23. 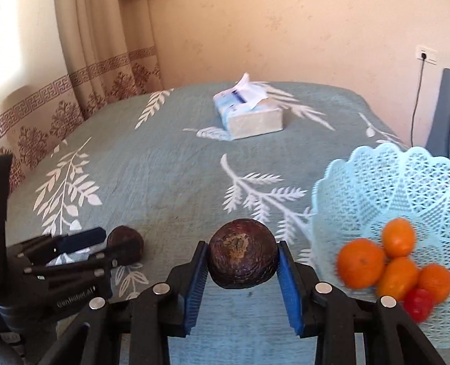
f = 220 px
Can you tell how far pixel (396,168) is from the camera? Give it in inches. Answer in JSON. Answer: {"value_in": 7.8}
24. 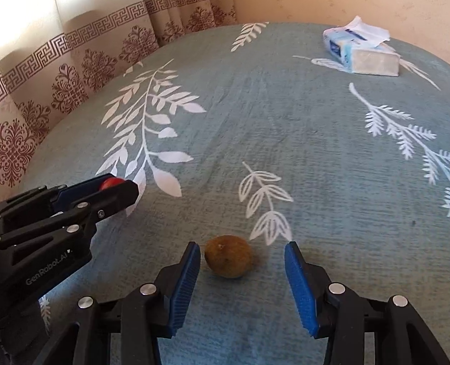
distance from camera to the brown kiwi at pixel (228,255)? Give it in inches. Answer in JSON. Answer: {"value_in": 4.5}
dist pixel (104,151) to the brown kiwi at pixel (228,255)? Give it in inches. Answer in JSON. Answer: {"value_in": 8.8}
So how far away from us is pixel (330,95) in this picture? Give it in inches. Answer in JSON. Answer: {"value_in": 9.0}
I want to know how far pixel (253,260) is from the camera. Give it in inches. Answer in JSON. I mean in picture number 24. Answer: {"value_in": 5.1}
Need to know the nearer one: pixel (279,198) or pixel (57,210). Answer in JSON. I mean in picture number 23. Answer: {"value": "pixel (279,198)"}
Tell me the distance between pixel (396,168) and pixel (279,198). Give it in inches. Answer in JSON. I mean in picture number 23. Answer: {"value_in": 5.8}
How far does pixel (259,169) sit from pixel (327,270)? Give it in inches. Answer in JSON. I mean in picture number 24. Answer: {"value_in": 3.7}
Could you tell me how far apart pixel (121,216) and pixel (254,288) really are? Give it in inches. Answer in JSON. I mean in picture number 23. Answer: {"value_in": 7.4}
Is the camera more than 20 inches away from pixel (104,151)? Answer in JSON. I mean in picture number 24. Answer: {"value": false}
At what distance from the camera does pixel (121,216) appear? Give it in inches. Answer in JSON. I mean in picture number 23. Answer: {"value_in": 10.2}
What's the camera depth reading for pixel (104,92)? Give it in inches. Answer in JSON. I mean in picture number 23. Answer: {"value_in": 26.3}
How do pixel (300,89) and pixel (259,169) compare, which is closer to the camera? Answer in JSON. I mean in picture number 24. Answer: {"value": "pixel (259,169)"}
